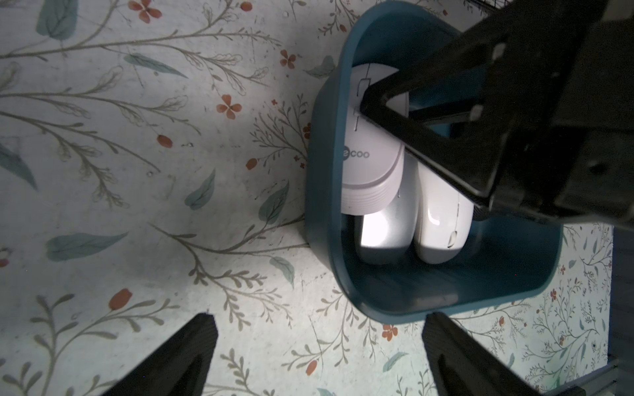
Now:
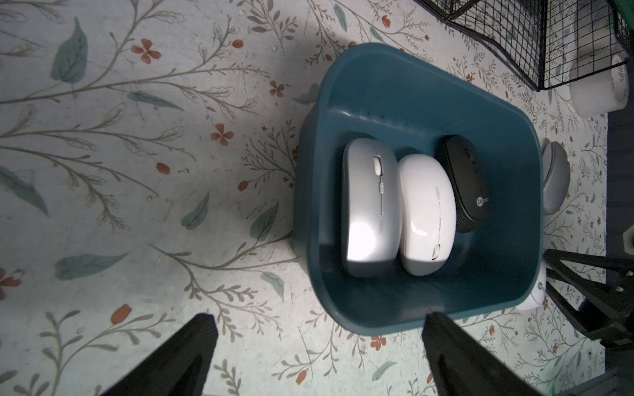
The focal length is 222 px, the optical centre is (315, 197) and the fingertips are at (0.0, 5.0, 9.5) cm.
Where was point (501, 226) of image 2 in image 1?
[516, 215]
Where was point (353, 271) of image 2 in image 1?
[366, 258]
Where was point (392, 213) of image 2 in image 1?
[409, 197]
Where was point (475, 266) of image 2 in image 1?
[488, 256]
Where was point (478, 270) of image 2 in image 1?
[491, 260]
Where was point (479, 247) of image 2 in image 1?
[492, 238]
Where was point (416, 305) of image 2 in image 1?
[430, 295]
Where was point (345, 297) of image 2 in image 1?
[360, 284]
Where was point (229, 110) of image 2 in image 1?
[237, 80]
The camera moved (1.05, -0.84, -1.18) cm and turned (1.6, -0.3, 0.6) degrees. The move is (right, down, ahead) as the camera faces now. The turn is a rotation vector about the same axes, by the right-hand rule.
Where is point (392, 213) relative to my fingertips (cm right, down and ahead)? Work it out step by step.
Same point in image 1: (409, 197)
Lens distortion: small
With the camera's turn undone = (409, 197) rotated by (-1.6, 0.3, -0.6) degrees = (410, 202)
Disparity in x = 410 - 392 = 18 px
Pixels from centre = 410 - 315 = 95 px
Depth = (focal length * move right - pixels from centre * move ahead) / disparity = (222 * 1.05 - 95 * (-1.18)) / 18 = (233.1 - (-112.1)) / 18 = 345.2 / 18 = 19.2 cm
Right of the camera: about 6.6 cm
Down from the camera: about 1.2 cm
From the fingertips = (right, down, depth) - fingertips = (6.6, 1.2, 19.2) - (0.0, 5.0, 9.5) = (6.6, -3.8, 9.7) cm
Would the fingertips close on that exact spot? no
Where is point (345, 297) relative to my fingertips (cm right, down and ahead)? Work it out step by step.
Same point in image 1: (360, 284)
Lens distortion: small
With the camera's turn undone = (360, 284) rotated by (-1.6, 0.3, -0.6) degrees = (363, 291)
Disparity in x = 363 - 345 = 18 px
Pixels from centre = 363 - 315 = 48 px
Depth = (focal length * move right - pixels from centre * move ahead) / disparity = (222 * 1.05 - 48 * (-1.18)) / 18 = (233.1 - (-56.64)) / 18 = 289.74 / 18 = 16.1 cm
Right of the camera: about 2.1 cm
Down from the camera: about 6.8 cm
From the fingertips = (right, down, depth) - fingertips = (2.1, 6.8, 16.1) - (0.0, 5.0, 9.5) = (2.1, 1.8, 6.6) cm
Would the fingertips close on that exact spot? no
